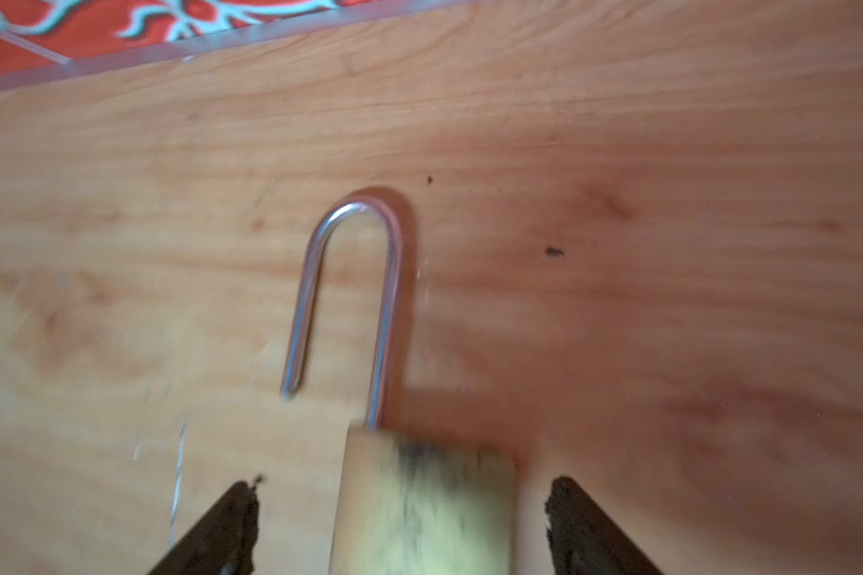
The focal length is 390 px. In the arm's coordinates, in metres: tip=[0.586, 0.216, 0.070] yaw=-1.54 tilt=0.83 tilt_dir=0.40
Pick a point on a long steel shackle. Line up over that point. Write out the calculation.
Long steel shackle: pixel (362, 208)
Where the gripper would land: (437, 474)
Offset right in the picture ≈ -0.033 m
Offset up in the picture ≈ 0.096 m
Picture right, in the arm's axes = (cos(yaw), sin(yaw)) = (cos(-1.54), sin(-1.54)) = (0.031, -1.000)
Picture up, in the arm's axes = (-sin(yaw), cos(yaw)) = (1.000, 0.031)
Move = offset right × picture right + offset up × picture up = -0.033 × (0.031, -1.000) + 0.096 × (1.000, 0.031) = (0.095, 0.036) m
New position = tip + move = (0.586, 0.216) + (0.095, 0.036) = (0.681, 0.252) m
Length of the move = √(0.095² + 0.036²) = 0.102 m
Lined up to begin with (within 0.02 m)? 0.102 ≥ 0.02, so no
